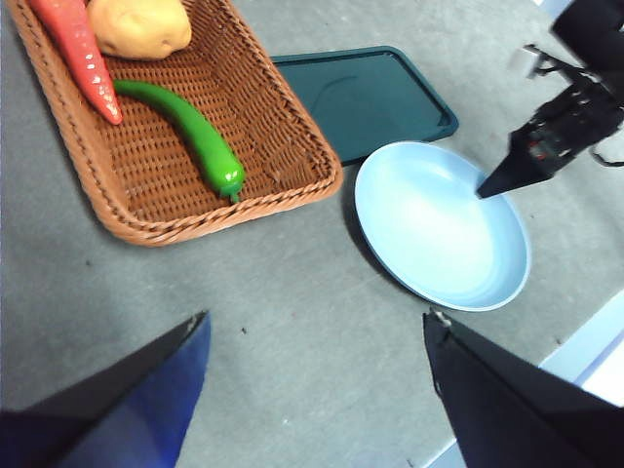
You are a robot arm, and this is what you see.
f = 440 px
1. Alignment to the potato at (139,25), two components please: lateral and vertical.
I'd say 15.6 cm left and 10.6 cm up.
2. Test item: indicate whether the carrot at (79,54) is located left or right of the gripper.
Pretty sure it's left.
3. By how much should the gripper move forward to bring its tips level with the carrot at (79,54)?
26.7 cm forward.
4. Where is the pepper at (190,132) left-right relative to the gripper fingers, and how far?
10.8 cm left, roughly.
5. To get my fingers lined up with the basket at (293,190), which way and how far do I move sideways?
Should be 2.0 cm left.
